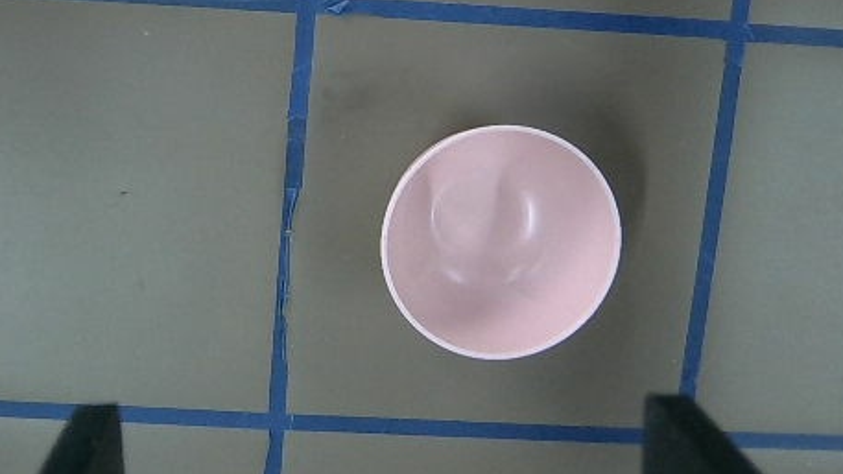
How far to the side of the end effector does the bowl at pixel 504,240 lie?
right 9.1 cm
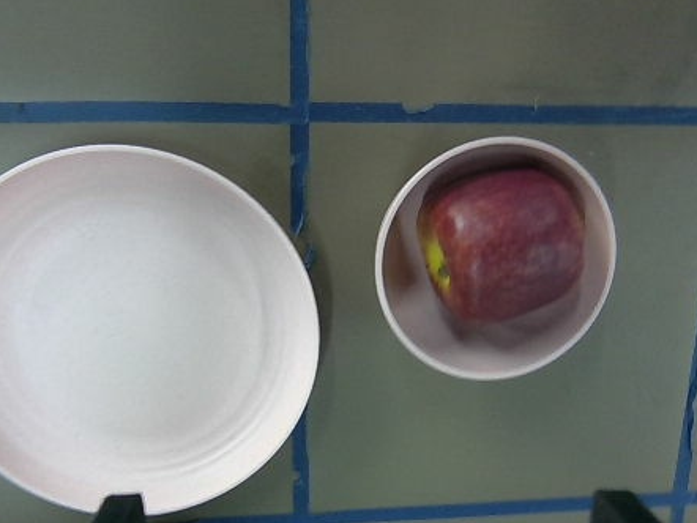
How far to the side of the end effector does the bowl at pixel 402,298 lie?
right 3.0 cm
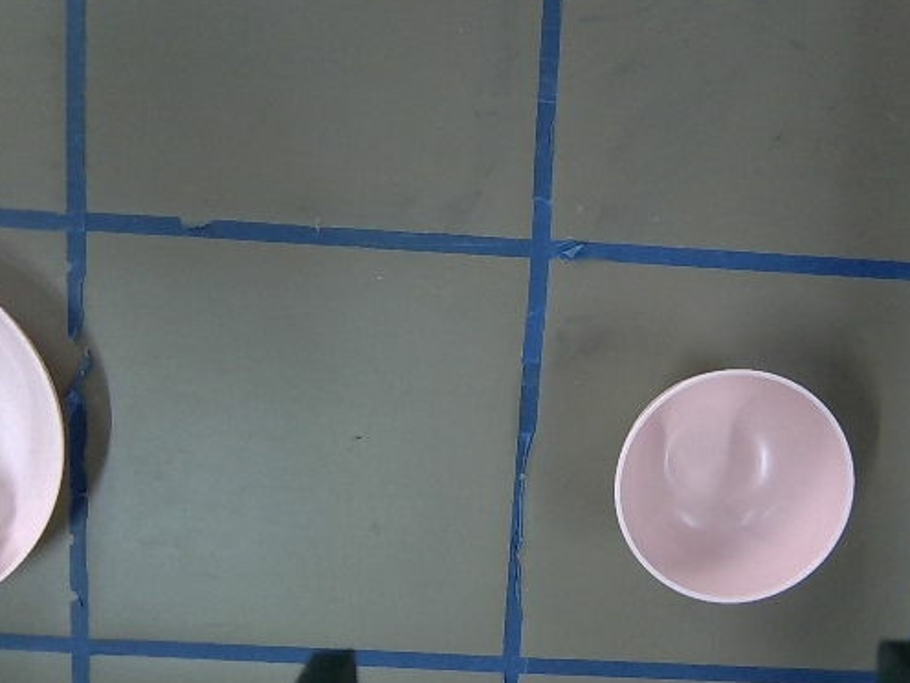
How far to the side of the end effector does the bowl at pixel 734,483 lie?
right 8.9 cm
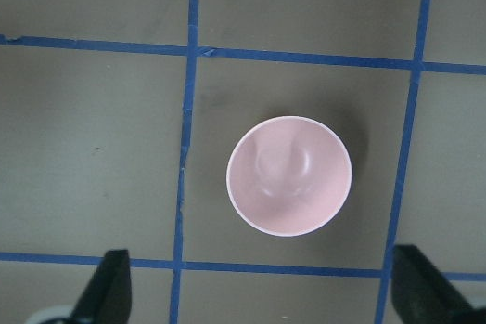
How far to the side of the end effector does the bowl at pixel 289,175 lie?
right 5.4 cm
